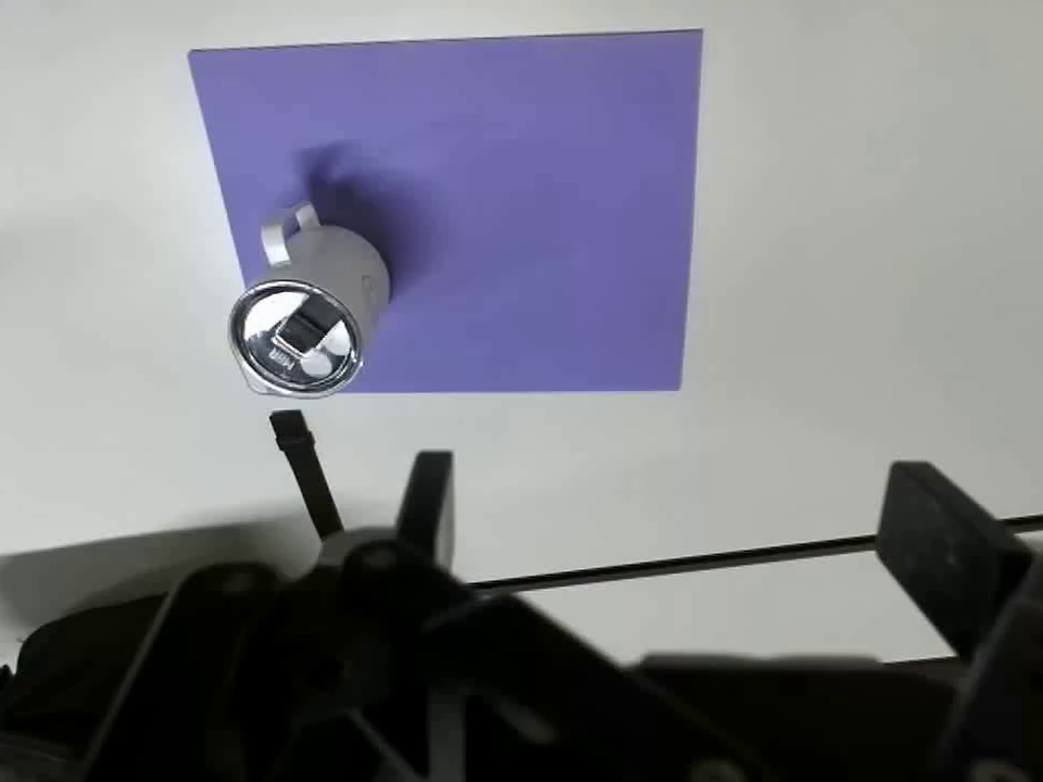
For the mug, is its width over 50 mm?
=> Yes
Give an estimate of the overall length of the mug. Tell me briefly.
=> Maybe 124 mm.
how far away is the handle from the camera in this shot
Answer in a sentence.
=> It's roughly 533 mm from the lens.
